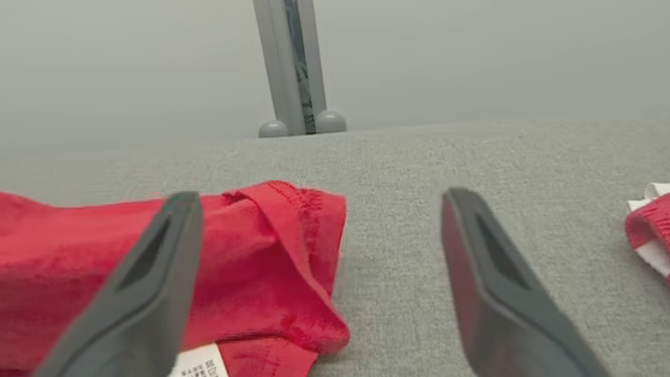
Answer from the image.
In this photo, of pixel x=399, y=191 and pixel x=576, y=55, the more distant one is pixel x=576, y=55.
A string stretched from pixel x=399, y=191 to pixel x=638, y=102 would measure 19.9 inches.
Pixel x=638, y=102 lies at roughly 28.8 inches from the camera.
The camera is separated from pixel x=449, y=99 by 29.3 inches.
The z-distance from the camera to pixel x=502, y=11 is 26.7 inches.
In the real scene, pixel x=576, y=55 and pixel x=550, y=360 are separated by 27.6 inches, point to point.
